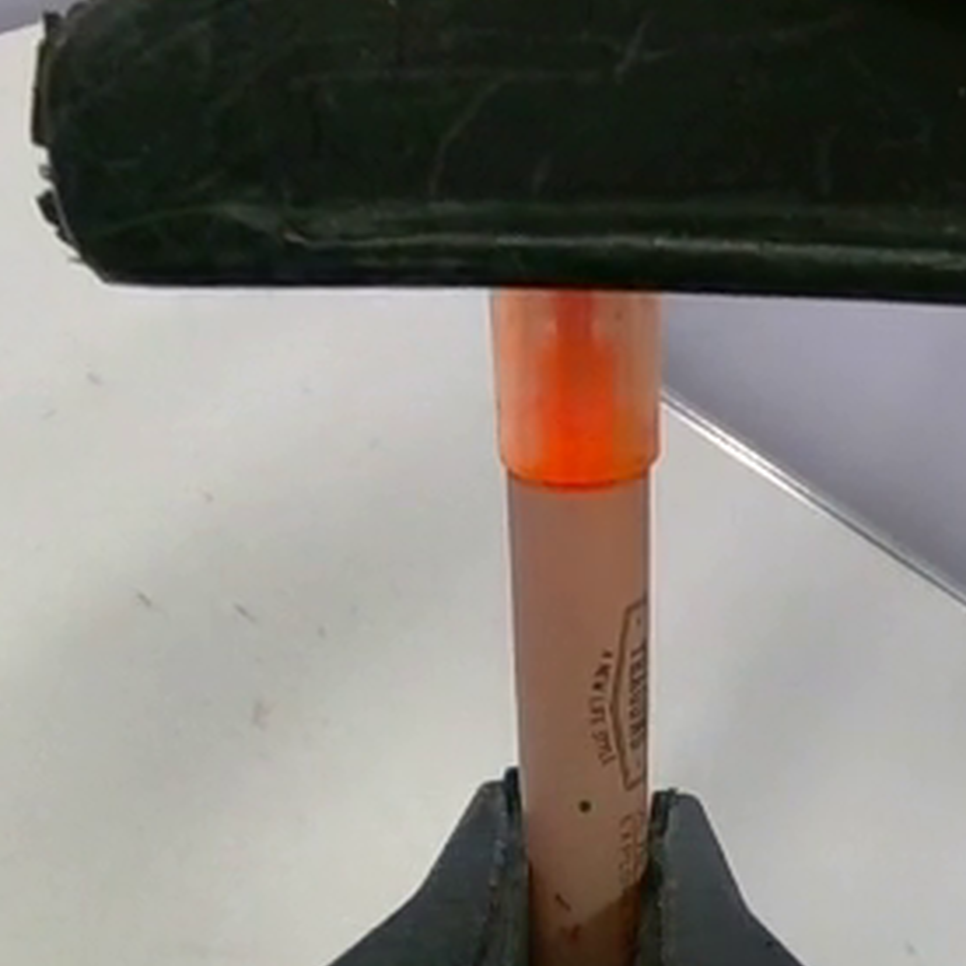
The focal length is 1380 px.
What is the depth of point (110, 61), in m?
0.072
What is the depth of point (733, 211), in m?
0.085
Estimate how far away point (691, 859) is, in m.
0.120
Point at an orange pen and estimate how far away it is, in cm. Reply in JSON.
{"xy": [579, 351], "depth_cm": 10.0}
